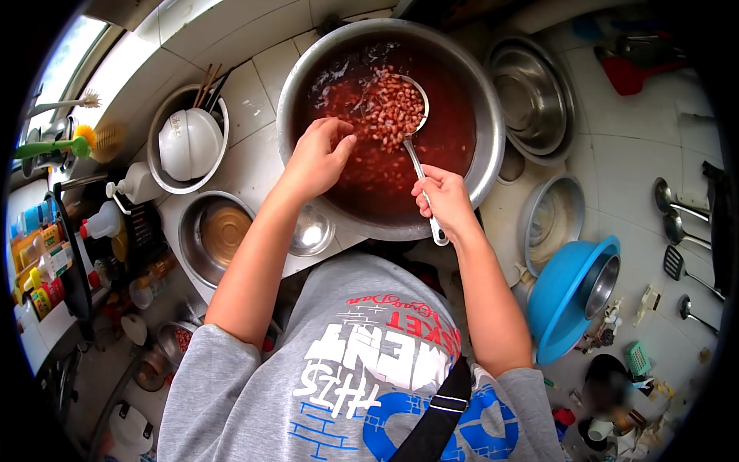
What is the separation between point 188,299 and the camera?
535mm

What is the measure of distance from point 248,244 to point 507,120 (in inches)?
25.96

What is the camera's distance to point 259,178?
46.7 centimetres

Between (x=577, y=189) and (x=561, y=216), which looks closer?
(x=577, y=189)

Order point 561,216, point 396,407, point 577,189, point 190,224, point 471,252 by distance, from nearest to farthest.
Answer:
point 396,407 < point 471,252 < point 190,224 < point 577,189 < point 561,216

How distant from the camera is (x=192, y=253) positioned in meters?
0.436

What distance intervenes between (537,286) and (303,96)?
70.6cm

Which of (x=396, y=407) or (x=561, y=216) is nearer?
(x=396, y=407)

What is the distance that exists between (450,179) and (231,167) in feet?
1.482

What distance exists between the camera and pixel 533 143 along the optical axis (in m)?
0.446

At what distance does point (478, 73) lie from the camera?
344 millimetres

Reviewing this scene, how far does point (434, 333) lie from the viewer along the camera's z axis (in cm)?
30.3

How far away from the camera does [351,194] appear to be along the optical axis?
44.8 centimetres

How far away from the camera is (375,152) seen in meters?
0.438

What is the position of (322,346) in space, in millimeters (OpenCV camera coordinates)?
(-52, 120, 233)

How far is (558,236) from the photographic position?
592mm

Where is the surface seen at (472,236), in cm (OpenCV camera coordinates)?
(14.7, 0.1, 31.9)

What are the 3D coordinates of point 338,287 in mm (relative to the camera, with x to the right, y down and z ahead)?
(-58, 98, 438)

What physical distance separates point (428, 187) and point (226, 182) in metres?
0.426

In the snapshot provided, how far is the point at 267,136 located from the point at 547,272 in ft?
2.495

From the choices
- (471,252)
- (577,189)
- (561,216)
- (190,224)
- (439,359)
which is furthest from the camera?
(561,216)

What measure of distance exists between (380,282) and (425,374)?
23.0 cm
